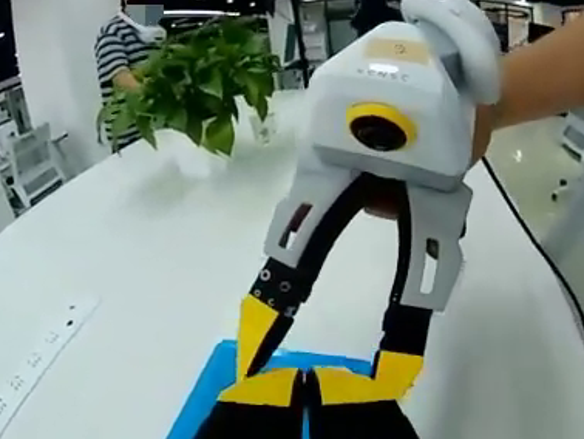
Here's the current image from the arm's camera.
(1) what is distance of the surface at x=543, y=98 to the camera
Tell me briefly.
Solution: Roughly 167 millimeters from the viewpoint.
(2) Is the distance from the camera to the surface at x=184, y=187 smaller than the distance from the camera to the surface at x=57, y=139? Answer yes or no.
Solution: Yes
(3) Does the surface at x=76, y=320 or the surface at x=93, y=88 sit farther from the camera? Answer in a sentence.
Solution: It's the surface at x=93, y=88.
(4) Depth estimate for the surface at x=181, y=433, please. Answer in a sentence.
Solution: I'd estimate 178 millimeters.
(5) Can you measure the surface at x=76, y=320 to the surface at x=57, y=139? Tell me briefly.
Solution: roughly 2660 millimeters
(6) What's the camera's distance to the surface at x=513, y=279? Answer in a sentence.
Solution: That's 315 millimeters.
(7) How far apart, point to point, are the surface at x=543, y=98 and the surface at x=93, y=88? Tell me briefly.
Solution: Roughly 3234 millimeters.
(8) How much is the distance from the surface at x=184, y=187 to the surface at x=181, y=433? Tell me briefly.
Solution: Around 563 millimeters, point to point.
